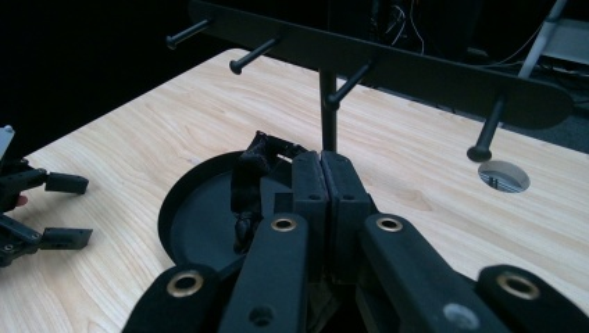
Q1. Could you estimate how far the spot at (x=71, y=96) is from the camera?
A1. The camera is 82.5 centimeters from the spot at (x=71, y=96).

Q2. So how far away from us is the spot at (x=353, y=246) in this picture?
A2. Around 8.2 centimeters.

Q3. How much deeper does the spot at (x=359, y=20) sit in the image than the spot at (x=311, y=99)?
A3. The spot at (x=359, y=20) is 92.2 centimeters farther back.

